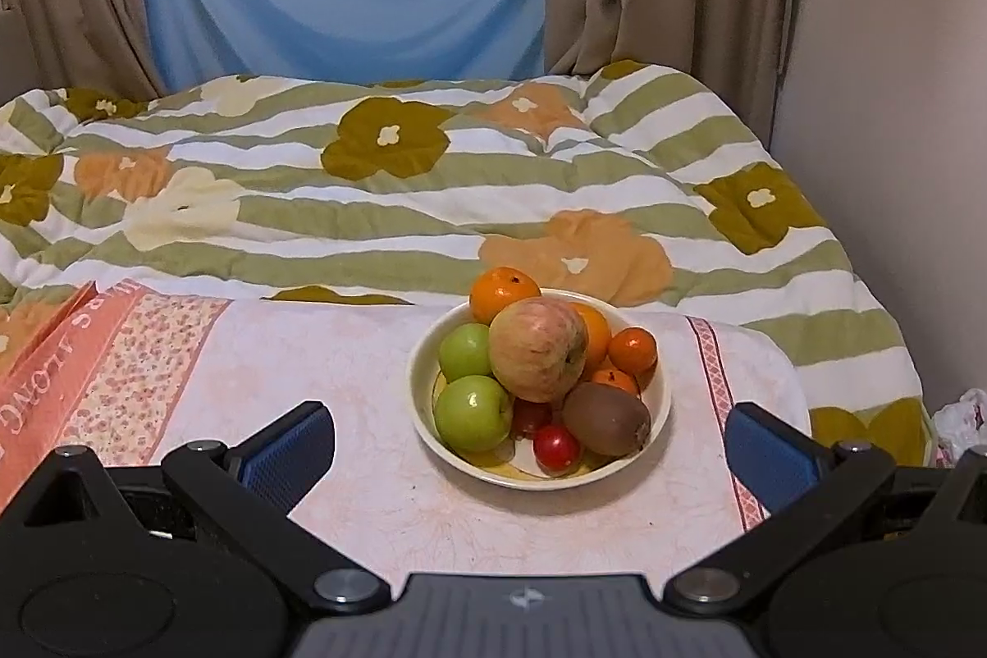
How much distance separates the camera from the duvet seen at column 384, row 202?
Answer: About 100.7 centimetres
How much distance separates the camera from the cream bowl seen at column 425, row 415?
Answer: About 43.6 centimetres
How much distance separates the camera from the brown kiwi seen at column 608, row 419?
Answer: About 39.3 centimetres
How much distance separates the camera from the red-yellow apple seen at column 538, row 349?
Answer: About 39.0 centimetres
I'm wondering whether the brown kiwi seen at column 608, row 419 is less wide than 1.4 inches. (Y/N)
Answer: N
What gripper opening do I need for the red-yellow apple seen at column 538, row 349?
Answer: About 6.8 centimetres
